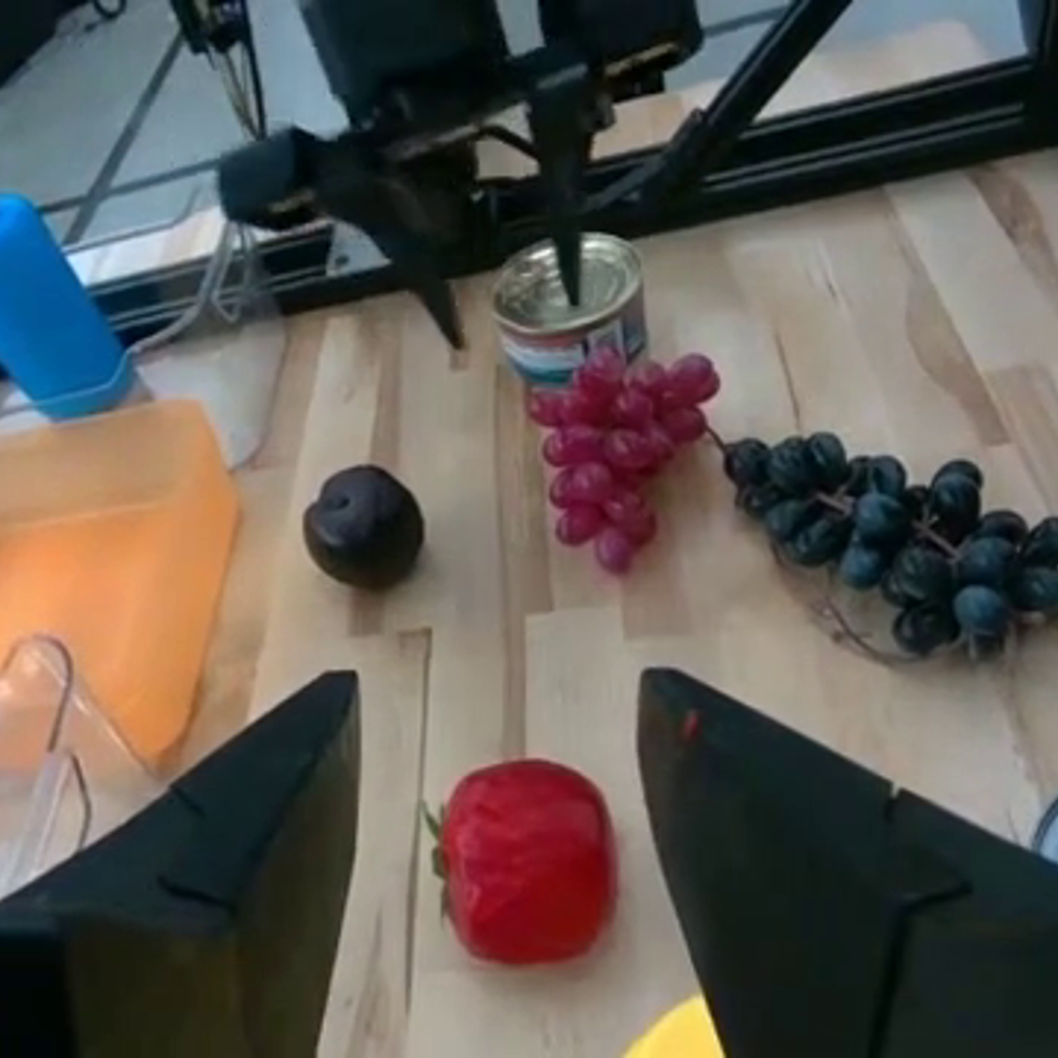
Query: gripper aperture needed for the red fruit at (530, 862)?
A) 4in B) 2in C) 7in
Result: B)
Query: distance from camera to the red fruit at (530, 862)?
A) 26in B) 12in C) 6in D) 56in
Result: B)
